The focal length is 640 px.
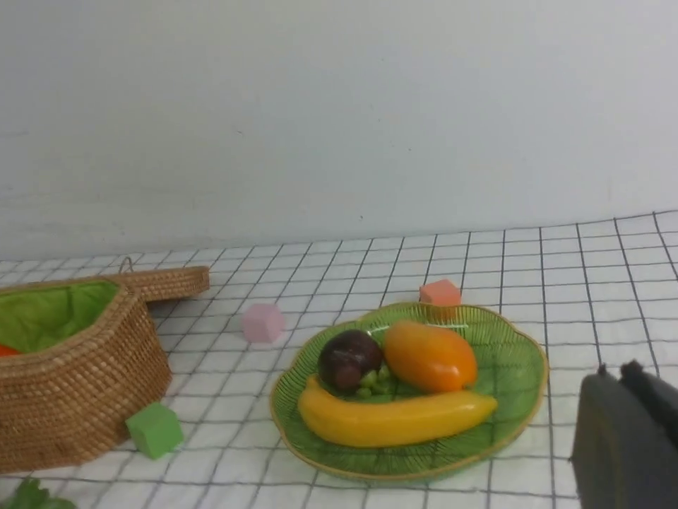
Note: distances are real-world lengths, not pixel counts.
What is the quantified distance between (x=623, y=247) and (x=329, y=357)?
1.352 feet

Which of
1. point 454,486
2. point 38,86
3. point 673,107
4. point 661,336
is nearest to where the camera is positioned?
point 454,486

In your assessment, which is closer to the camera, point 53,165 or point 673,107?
point 673,107

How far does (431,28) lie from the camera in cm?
77.2

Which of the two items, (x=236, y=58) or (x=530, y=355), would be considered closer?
(x=530, y=355)

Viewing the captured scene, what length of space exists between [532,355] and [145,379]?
1.259ft

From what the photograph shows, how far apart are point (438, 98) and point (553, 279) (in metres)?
0.269

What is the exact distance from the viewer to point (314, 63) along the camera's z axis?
0.828 metres

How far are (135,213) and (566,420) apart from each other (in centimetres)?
73.4

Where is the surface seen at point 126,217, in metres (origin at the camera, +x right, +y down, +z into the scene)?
(-0.335, -0.058, 1.032)

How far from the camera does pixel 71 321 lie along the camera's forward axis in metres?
0.723

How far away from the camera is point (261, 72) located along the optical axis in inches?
33.58

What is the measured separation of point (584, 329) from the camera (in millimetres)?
646

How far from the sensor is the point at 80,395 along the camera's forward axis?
23.18 inches

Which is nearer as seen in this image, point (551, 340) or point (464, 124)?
point (551, 340)

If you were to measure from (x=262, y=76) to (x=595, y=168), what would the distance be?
0.448 meters

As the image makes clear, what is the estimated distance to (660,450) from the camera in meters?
0.084

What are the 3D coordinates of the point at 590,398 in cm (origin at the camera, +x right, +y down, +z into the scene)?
(3.9, 2.3, 9.9)

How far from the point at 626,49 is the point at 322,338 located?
47.9 cm

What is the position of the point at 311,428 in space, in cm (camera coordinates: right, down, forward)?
(-2.5, 15.5, 56.8)

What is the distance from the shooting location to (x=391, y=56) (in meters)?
0.802

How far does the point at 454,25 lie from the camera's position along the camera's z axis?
764mm

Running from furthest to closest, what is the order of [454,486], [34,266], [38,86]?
[34,266]
[38,86]
[454,486]
